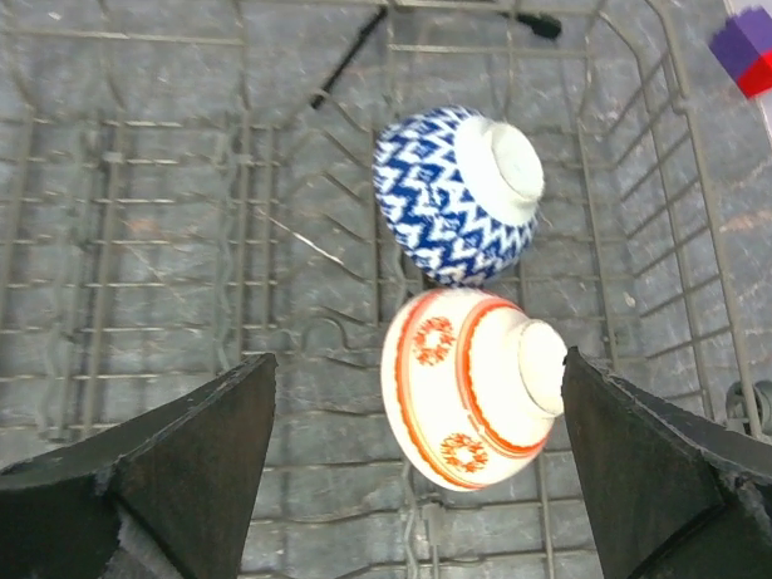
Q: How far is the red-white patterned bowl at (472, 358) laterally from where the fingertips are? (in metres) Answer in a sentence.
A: Centering the tool tip on the red-white patterned bowl calls for a sideways translation of 0.025 m to the right.
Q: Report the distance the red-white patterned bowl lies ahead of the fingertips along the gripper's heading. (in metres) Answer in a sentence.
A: Ignoring sideways offset, the red-white patterned bowl is ahead of the fingertips along the gripper's axis by 0.062 m.
